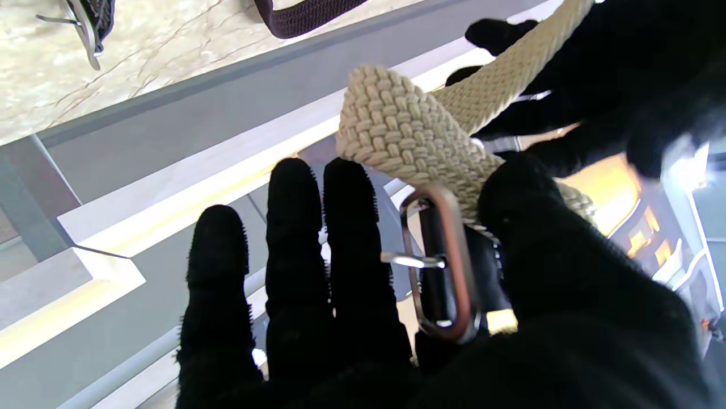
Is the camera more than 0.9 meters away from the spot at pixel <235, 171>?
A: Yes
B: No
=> B
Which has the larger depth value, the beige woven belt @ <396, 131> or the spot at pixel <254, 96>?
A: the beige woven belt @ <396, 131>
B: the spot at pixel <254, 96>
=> B
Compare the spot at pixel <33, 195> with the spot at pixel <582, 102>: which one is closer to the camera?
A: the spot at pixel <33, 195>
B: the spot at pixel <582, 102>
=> B
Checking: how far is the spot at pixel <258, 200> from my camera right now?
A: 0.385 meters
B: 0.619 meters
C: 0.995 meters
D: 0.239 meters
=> A
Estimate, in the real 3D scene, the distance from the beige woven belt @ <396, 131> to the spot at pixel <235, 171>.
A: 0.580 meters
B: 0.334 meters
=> B
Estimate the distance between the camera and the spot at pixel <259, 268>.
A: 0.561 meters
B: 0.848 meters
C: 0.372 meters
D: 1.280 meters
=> C
